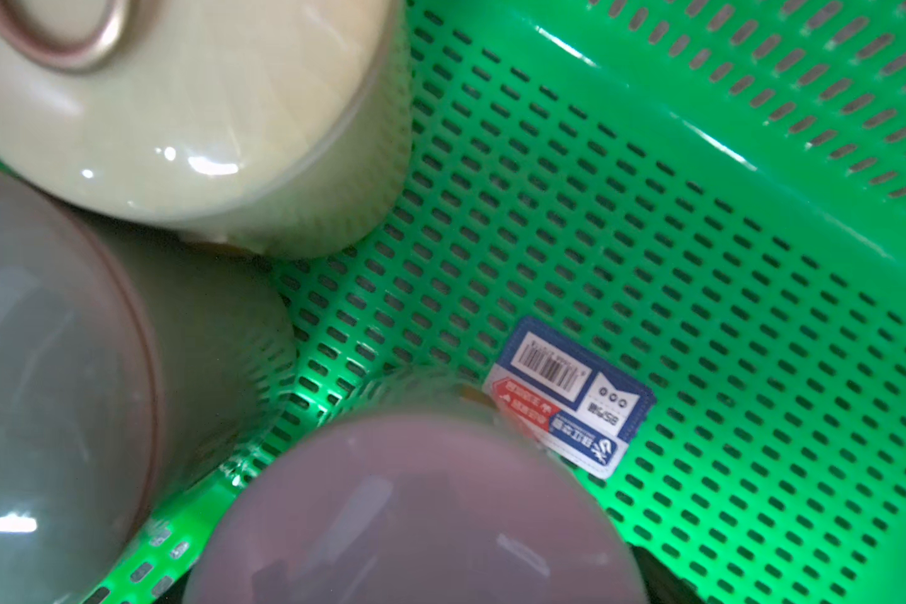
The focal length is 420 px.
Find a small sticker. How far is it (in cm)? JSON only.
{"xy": [576, 401], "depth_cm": 15.2}
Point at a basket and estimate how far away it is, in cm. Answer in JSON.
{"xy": [723, 164], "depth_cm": 14.6}
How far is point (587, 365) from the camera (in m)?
0.15
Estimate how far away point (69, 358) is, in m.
0.07
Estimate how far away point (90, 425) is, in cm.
7.1
